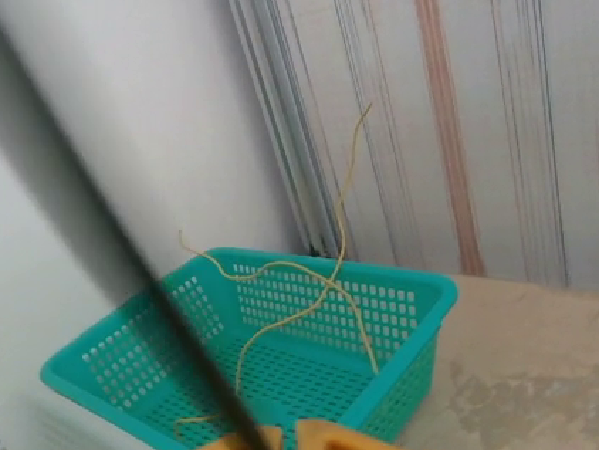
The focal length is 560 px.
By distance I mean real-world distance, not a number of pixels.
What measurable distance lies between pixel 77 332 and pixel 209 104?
36.6 cm

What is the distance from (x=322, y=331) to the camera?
0.604 meters

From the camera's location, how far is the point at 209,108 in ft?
2.644

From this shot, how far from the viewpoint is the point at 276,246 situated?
3.046 ft

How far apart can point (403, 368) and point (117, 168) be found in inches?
18.32

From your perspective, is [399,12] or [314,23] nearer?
[399,12]

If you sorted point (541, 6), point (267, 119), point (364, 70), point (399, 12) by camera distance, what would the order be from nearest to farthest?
point (541, 6) → point (399, 12) → point (364, 70) → point (267, 119)

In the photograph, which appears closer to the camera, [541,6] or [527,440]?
[527,440]

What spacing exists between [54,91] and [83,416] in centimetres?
38.1

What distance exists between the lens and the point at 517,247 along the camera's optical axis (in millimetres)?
701

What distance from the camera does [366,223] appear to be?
0.840 meters

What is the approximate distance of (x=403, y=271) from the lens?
52.0 cm

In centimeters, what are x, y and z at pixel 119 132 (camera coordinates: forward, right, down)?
(70.1, -22.9, -11.7)

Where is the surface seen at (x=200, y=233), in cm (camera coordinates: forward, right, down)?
(80.7, -14.5, 1.3)

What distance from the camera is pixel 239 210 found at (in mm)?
861

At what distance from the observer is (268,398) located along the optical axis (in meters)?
0.566

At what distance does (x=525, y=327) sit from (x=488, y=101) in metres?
0.256

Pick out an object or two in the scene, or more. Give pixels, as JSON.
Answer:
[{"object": "yellow cable", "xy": [330, 283]}, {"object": "black cable", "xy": [173, 318]}]
